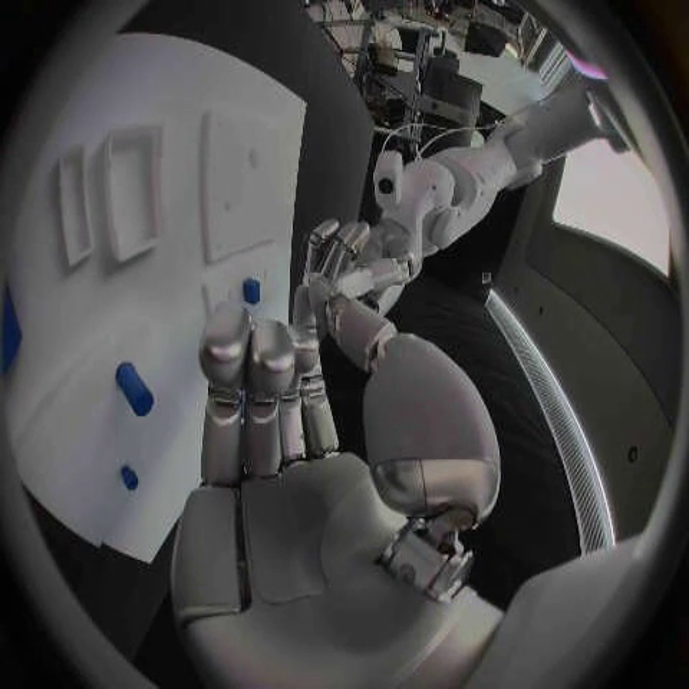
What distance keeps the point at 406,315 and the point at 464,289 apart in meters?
1.66

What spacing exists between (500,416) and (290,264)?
143.7 centimetres

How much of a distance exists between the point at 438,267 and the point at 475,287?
666mm

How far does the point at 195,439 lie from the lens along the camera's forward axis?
19.7cm

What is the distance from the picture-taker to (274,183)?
203 mm

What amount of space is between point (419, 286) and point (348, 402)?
70.41 inches

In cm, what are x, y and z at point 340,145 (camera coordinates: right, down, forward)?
(0.3, -34.5, 33.7)

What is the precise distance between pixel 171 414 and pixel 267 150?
0.26 meters

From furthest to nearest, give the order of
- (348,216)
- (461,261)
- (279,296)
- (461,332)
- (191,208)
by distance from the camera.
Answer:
(461,261)
(461,332)
(348,216)
(279,296)
(191,208)

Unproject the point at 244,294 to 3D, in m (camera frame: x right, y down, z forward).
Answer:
(-0.115, -0.047, 0.215)

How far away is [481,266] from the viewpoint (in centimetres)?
227.6

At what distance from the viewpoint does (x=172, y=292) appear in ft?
0.42

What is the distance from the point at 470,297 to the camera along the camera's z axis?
100.90 inches

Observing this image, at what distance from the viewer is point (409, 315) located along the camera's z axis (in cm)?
165.4

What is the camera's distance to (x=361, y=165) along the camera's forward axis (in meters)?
0.49

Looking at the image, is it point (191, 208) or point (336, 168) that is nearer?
point (191, 208)

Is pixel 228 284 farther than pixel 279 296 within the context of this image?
No

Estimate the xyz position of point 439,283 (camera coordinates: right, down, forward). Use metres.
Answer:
(1.468, -0.706, 2.554)

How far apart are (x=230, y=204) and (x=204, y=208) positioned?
2.9 cm

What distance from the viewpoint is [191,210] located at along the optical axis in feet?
0.40

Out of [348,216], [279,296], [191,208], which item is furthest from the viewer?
[348,216]

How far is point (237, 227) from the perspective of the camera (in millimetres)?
174

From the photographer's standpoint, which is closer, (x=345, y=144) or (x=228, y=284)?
(x=228, y=284)
